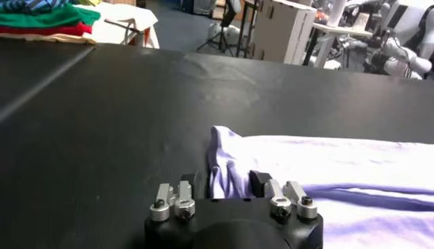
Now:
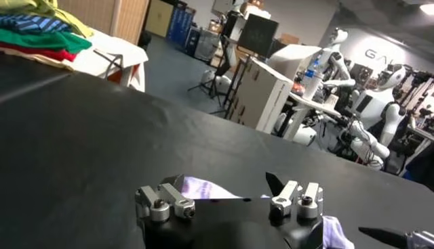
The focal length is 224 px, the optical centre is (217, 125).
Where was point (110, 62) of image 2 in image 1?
[126, 29]
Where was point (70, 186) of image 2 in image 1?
[150, 148]
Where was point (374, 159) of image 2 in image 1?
[413, 76]
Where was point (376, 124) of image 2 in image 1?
[413, 37]
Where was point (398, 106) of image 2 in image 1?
out of view
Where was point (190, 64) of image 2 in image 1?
[192, 21]
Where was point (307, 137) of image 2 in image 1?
[332, 70]
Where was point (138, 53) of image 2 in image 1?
[147, 14]
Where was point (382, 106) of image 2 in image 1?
[421, 14]
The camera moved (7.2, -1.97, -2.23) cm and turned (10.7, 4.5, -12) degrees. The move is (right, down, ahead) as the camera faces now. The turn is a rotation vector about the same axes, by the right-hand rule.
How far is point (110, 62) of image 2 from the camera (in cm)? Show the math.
Match in image 1: (126, 29)
Lens distortion: small
Without the rotation = (126, 29) rotated by (-10.7, -4.5, 12) degrees = (129, 55)
Shift in x = 129 - 110 = 19 px
Pixels from centre = 129 - 217 = -88 px
Depth = (focal length * move right - pixels from centre * move ahead) / shift = (224 * 7.2 - (-88) * (-2.23)) / 19 = (1612.8 - 196.24) / 19 = 1416.56 / 19 = 74.6 cm
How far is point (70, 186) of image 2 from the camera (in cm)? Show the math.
Match in image 1: (150, 148)
Lens distortion: small
Without the rotation = (150, 148) rotated by (-10.7, -4.5, 12) degrees = (120, 175)
Shift in x = 120 - 70 = 50 px
Pixels from centre = 120 - 217 = -97 px
Depth = (focal length * move right - pixels from centre * move ahead) / shift = (224 * 7.2 - (-97) * (-2.23)) / 50 = (1612.8 - 216.31) / 50 = 1396.49 / 50 = 27.9 cm
